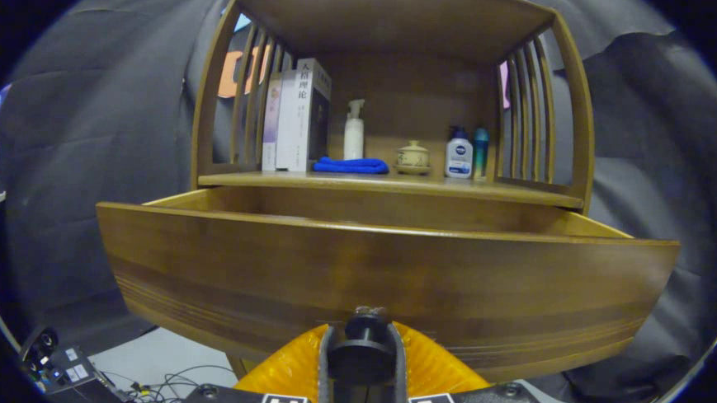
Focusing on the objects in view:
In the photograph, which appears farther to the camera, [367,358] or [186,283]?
[186,283]

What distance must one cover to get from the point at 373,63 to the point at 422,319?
0.681m

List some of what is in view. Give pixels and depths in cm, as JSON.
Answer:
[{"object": "folded blue cloth", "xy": [351, 165], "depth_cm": 50.5}, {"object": "white pump bottle", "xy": [353, 133], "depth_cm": 59.1}, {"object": "dark round knob", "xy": [365, 349], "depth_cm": 9.7}, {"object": "wooden drawer", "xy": [392, 275], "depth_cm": 12.9}, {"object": "countertop stand books", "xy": [297, 117], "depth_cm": 48.9}, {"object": "small lidded jar", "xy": [412, 157], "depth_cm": 55.1}]

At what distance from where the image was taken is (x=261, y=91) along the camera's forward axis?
1.663 ft

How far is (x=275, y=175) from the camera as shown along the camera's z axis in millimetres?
378

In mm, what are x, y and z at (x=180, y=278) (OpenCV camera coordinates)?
(-123, 57, 144)

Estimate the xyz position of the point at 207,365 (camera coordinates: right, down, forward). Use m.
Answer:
(-0.494, 0.585, 0.577)

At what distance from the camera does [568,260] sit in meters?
0.119

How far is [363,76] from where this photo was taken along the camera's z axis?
0.613m

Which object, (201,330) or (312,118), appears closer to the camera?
(201,330)

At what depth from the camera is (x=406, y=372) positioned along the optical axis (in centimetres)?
7.9

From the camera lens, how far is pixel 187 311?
5.80 inches

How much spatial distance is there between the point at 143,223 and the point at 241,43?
1301 mm

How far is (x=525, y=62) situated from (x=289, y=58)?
570 mm

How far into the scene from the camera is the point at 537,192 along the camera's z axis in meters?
0.324

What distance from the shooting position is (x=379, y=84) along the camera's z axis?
24.09 inches

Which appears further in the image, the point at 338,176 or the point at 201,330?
the point at 338,176

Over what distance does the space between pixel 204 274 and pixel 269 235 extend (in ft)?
0.197
